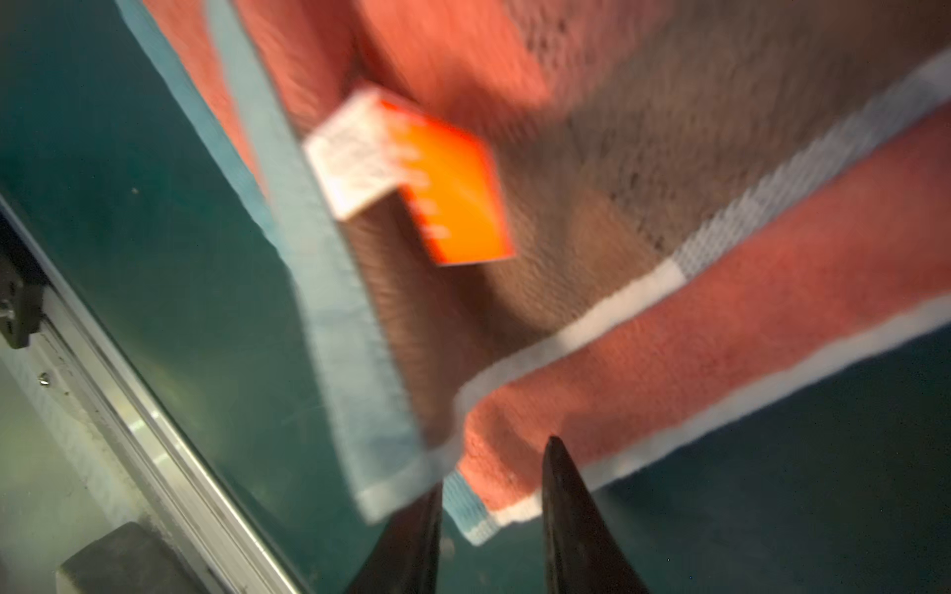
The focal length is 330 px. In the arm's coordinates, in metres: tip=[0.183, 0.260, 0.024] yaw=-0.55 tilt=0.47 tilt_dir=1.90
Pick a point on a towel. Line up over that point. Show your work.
Towel: at (718, 149)
Spot straight below the gripper: (490, 436)
Offset right in the image ≈ 0.054 m
Offset up in the image ≈ 0.079 m
Image right, in the arm's axes = (cos(yaw), sin(yaw)) = (cos(-0.55), sin(-0.55)) = (0.853, -0.523)
Image up, in the arm's axes = (-sin(yaw), cos(yaw)) = (0.523, 0.853)
Move = offset right × image right + offset up × image up = 0.054 × (0.853, -0.523) + 0.079 × (0.523, 0.853) = (0.087, 0.039) m
Target = tip + move = (0.183, 0.260) + (0.087, 0.039) = (0.270, 0.299) m
Length of the move = √(0.087² + 0.039²) = 0.095 m
Lined up before the move (within 0.02 m)? 0.095 ≥ 0.02, so no
